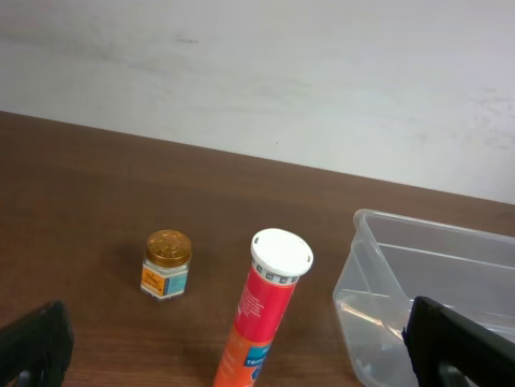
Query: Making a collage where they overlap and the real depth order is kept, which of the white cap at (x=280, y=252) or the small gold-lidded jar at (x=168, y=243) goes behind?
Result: The small gold-lidded jar.
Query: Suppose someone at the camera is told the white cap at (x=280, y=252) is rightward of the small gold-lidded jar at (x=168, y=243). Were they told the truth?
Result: Yes.
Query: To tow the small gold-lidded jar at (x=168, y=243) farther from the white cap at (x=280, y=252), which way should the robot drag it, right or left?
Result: Left.
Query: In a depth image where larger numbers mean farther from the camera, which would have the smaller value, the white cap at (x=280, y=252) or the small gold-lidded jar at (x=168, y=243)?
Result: The white cap.
